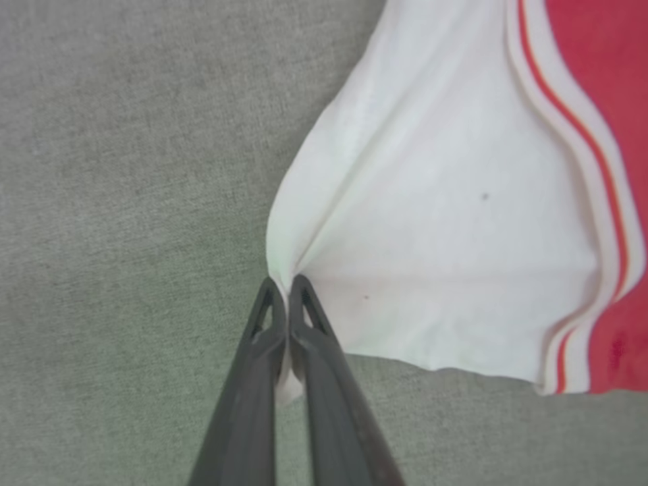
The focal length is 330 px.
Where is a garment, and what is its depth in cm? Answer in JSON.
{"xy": [454, 223], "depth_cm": 11.9}
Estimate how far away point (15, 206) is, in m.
0.127
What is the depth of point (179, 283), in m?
0.124
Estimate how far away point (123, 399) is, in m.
0.126
